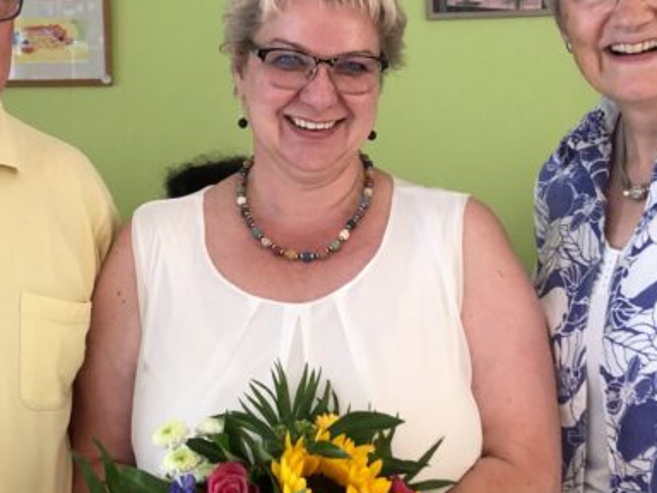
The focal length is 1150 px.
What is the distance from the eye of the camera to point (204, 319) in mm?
1602

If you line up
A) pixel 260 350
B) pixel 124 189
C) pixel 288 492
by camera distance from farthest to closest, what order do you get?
pixel 124 189
pixel 260 350
pixel 288 492

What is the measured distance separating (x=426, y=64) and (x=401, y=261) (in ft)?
9.14

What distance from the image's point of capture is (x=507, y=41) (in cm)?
428

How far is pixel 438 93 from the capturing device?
14.1 feet

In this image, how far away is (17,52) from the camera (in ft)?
13.7

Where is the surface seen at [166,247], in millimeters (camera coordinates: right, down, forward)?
(-233, 1, 1654)

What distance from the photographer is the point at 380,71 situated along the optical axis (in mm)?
1616

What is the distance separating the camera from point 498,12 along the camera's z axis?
4234 mm

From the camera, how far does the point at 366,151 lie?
177 inches

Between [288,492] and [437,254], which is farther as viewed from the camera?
[437,254]

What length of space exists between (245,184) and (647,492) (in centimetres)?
72

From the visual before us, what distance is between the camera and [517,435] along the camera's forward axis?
157cm

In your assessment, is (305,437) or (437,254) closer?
(305,437)

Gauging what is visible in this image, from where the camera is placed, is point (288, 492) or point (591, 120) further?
point (591, 120)

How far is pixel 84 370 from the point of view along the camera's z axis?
1.68 metres

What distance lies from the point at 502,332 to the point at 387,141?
2797mm

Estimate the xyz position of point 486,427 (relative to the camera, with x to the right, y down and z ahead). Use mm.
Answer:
(218, 249, 1599)

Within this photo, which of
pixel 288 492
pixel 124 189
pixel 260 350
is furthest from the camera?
pixel 124 189

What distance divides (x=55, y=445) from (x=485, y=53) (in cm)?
301

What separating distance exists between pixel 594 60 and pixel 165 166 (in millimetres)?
2851

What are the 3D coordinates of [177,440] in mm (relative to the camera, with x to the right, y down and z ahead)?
(-176, 225, 1336)

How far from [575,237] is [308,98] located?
478 mm
